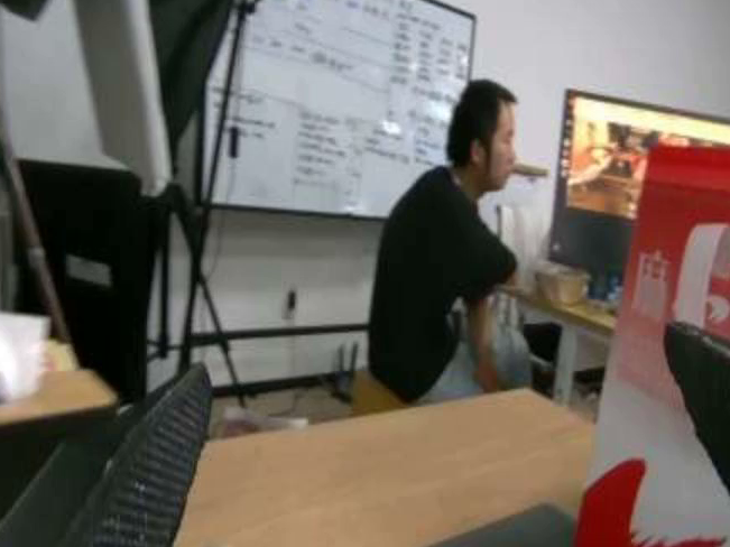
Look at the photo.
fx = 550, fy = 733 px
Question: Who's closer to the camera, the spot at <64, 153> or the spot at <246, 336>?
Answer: spot at <64, 153>

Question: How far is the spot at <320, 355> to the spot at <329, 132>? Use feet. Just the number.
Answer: 3.1

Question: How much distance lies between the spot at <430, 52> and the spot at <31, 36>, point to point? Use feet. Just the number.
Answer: 5.8

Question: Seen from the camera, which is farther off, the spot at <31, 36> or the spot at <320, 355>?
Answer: spot at <320, 355>

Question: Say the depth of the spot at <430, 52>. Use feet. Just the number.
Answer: 9.4

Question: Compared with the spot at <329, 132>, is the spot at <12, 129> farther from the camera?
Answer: nope

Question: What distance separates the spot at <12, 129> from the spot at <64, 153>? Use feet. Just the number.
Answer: 0.6

